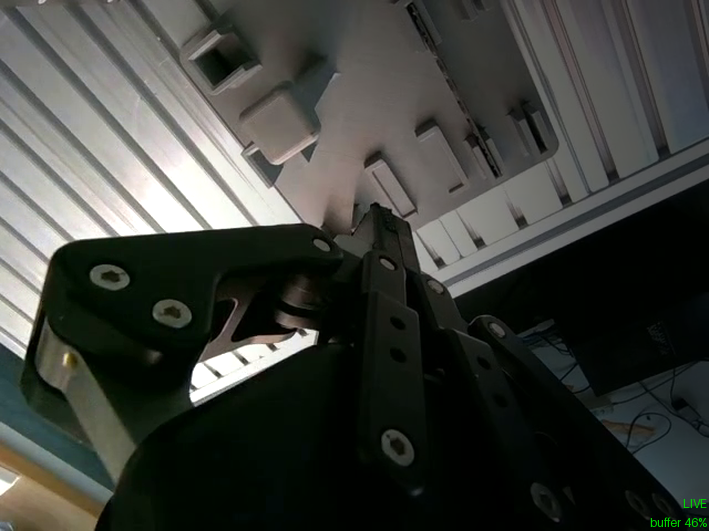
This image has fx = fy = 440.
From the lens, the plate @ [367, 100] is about thirty-two centimetres away.
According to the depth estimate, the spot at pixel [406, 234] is sixteen centimetres from the camera.
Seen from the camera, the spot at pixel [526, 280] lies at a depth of one hundred thirty-five centimetres.
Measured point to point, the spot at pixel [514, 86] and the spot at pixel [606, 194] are thirteen centimetres apart.
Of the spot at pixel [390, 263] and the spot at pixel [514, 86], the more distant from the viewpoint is the spot at pixel [514, 86].
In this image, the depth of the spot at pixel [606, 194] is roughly thirty-six centimetres.
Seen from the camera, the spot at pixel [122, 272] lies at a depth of eight centimetres.
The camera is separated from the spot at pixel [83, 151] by thirty-six centimetres.
